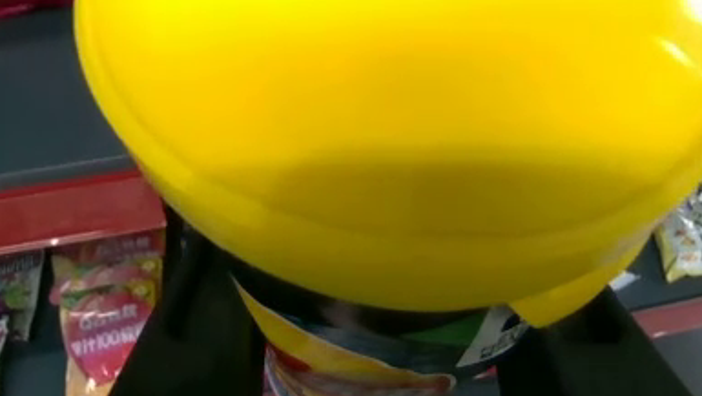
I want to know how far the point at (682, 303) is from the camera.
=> 29.8 inches
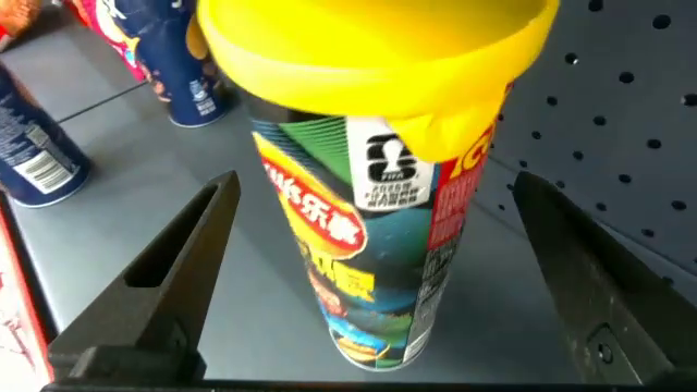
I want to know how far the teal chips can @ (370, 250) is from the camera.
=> 3.8 inches
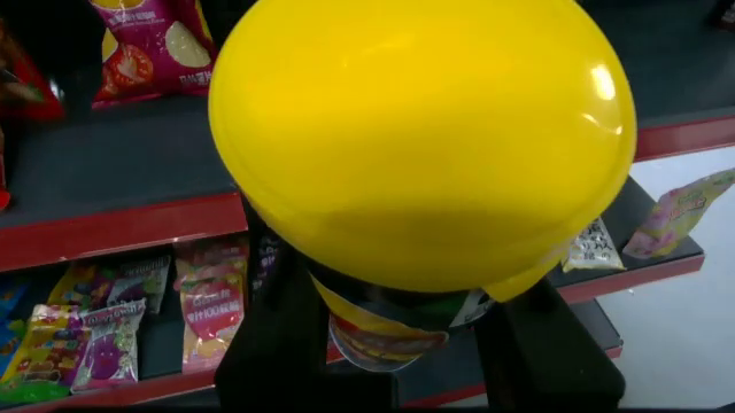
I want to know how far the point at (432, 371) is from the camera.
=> 40.2 inches
